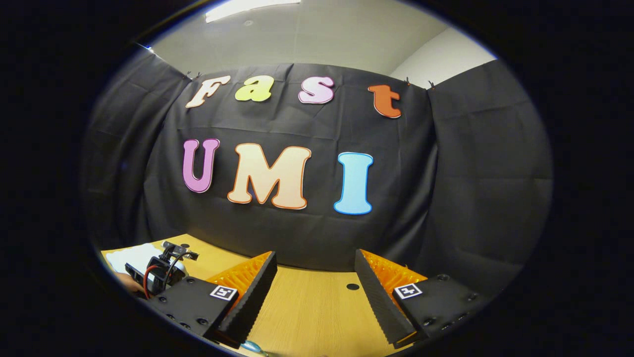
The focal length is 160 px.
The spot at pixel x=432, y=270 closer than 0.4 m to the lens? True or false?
false
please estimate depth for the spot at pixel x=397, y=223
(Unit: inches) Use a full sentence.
From the lens, the spot at pixel x=397, y=223 is about 27.2 in away.
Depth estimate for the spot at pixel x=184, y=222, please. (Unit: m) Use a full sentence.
The range from the camera to the spot at pixel x=184, y=222 is 0.671 m.
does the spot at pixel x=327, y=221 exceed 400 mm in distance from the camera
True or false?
true
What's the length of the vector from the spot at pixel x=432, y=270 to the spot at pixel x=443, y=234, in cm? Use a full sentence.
The 3D distance between the spot at pixel x=432, y=270 and the spot at pixel x=443, y=234 comes to 24.4 cm.
